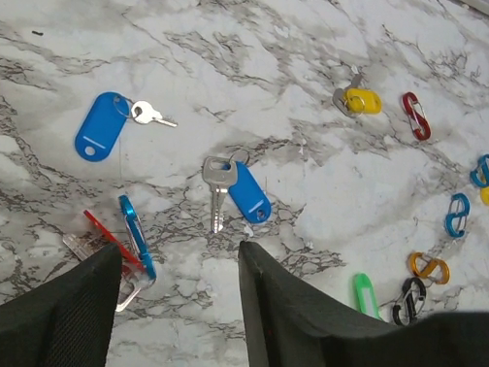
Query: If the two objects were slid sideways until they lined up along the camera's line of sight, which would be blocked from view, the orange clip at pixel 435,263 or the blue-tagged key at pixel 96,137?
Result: the orange clip
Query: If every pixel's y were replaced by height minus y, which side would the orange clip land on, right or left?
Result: right
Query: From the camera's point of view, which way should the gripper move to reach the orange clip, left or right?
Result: right
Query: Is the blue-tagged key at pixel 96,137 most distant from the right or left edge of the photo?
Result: right
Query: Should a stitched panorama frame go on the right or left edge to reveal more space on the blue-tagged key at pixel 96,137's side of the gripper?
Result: left
